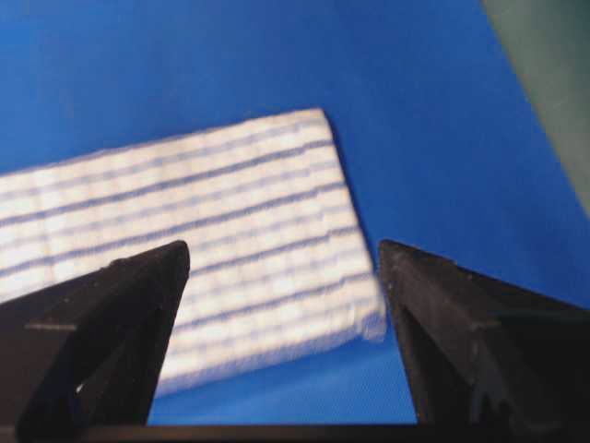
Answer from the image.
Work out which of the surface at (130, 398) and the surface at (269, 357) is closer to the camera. Looks like the surface at (130, 398).
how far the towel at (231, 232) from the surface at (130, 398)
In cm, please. I get 19.0 cm.
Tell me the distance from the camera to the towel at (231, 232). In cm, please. Roughly 31.2 cm from the viewpoint.
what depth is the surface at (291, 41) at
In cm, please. I'd estimate 35.8 cm.
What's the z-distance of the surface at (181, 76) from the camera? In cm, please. Close to 34.8 cm.
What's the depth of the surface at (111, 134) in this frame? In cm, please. Approximately 33.4 cm.
